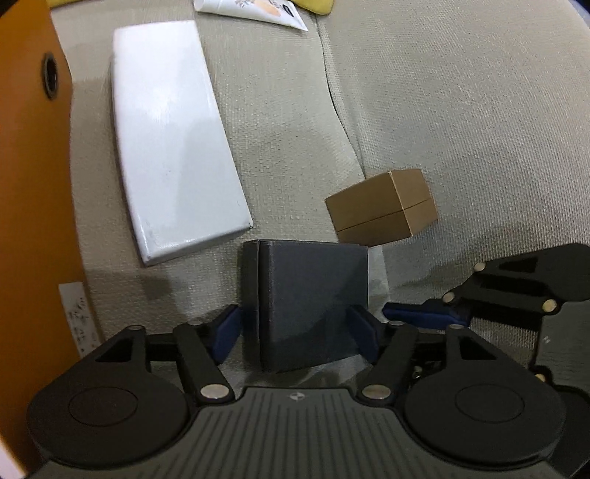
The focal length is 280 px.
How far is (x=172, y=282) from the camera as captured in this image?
13.4 centimetres

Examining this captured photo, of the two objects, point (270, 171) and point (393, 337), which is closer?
point (393, 337)

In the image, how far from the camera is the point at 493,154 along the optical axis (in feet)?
0.50

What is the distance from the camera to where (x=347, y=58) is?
0.727 feet

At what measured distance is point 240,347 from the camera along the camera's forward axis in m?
0.15

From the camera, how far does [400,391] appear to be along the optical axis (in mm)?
61

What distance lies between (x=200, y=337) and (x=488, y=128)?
0.22 meters

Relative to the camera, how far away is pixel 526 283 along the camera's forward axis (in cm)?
10.7

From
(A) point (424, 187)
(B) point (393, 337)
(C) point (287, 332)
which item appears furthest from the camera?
(A) point (424, 187)

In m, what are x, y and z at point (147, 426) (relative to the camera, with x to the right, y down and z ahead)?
(-0.032, 0.038, 0.041)

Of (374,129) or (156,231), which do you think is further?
(374,129)

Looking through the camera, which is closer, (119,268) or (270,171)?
(119,268)

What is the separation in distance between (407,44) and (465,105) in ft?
0.26

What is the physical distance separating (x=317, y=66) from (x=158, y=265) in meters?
0.23

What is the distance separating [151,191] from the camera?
110mm

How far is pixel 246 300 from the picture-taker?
0.14 m

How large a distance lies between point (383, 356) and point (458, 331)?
3.5cm

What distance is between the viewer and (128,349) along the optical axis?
7.9 centimetres

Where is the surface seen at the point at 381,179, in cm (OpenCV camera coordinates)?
(5.0, -4.1, 16.1)

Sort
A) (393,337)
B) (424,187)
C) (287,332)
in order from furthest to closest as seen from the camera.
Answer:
(424,187) → (287,332) → (393,337)

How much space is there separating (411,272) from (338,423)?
0.613 feet

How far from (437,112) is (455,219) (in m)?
0.09

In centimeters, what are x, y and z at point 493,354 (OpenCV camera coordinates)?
(6.2, 3.5, 6.5)
